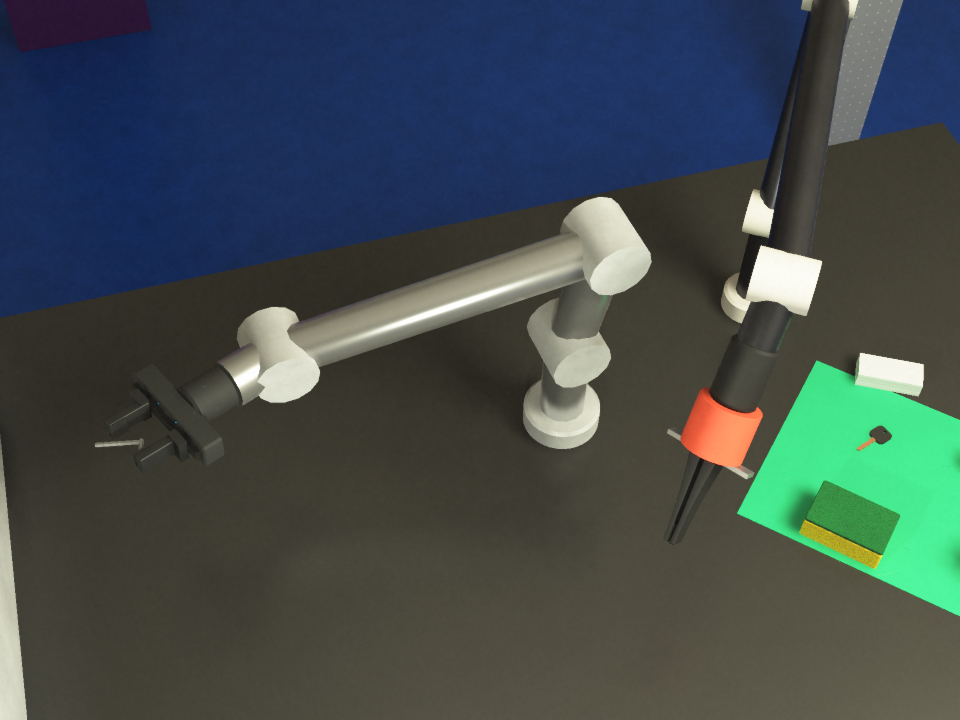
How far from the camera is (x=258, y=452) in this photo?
1688 millimetres

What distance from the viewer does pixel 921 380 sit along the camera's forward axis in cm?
174.4

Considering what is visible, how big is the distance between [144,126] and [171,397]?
1.921 m

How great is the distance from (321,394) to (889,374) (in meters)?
0.755

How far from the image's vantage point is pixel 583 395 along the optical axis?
1.658 meters

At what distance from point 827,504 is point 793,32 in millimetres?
2172

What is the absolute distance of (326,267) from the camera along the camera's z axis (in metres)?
1.887

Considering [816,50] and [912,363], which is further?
[912,363]

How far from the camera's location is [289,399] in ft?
5.001

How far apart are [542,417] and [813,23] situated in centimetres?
57.7

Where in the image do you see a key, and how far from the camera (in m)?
(877, 437), 1.710 m

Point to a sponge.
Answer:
(849, 524)

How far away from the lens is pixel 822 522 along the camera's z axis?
158.7 centimetres

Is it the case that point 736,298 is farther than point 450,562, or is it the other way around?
point 736,298

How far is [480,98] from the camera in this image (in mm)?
3289

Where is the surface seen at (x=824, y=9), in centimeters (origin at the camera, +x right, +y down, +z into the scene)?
(39.6, -40.3, 151.4)

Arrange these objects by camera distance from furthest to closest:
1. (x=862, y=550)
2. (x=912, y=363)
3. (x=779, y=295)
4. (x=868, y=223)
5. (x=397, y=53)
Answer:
(x=397, y=53) → (x=868, y=223) → (x=912, y=363) → (x=862, y=550) → (x=779, y=295)

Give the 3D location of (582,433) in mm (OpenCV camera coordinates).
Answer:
(131, 94, 1677)

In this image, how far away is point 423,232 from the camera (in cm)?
193.2
